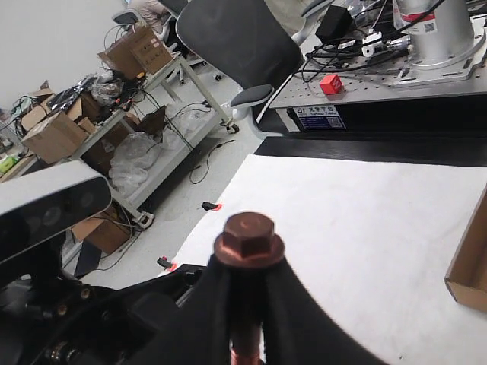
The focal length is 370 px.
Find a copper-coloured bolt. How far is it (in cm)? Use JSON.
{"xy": [247, 243], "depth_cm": 9.7}
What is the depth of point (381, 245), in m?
0.539
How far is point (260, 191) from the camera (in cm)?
79.6
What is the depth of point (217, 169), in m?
2.533
